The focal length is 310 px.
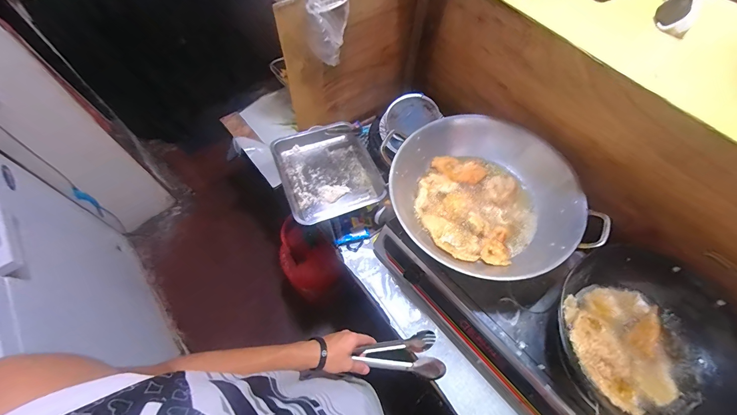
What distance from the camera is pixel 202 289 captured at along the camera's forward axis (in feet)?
5.625

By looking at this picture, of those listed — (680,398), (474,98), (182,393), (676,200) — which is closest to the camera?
(182,393)

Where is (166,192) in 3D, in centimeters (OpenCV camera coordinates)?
(-109.8, -8.2, 170.5)

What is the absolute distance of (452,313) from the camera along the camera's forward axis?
749 millimetres

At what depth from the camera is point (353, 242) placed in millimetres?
898

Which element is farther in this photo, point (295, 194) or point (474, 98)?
point (474, 98)

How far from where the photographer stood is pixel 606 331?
2.128 feet

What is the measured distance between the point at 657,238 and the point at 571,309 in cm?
32.8

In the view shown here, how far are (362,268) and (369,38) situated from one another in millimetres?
644

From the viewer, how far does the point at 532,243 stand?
730mm

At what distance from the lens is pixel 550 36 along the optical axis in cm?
70.9

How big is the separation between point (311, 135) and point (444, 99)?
1.465 ft

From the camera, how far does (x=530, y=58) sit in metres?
0.779

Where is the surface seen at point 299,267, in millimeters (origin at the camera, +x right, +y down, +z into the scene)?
(-258, 223, 1167)

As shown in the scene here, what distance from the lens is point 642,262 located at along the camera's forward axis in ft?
2.207

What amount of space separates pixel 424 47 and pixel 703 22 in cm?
59.5

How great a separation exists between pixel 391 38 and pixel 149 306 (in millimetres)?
1482

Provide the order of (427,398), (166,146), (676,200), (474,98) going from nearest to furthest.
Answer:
1. (676,200)
2. (474,98)
3. (427,398)
4. (166,146)

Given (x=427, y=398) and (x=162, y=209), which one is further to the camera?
(x=162, y=209)

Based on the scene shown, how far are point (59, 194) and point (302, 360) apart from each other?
3.956 feet

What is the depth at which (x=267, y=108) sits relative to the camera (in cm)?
129.4

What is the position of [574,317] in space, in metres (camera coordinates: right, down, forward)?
(0.436, 0.232, 0.663)
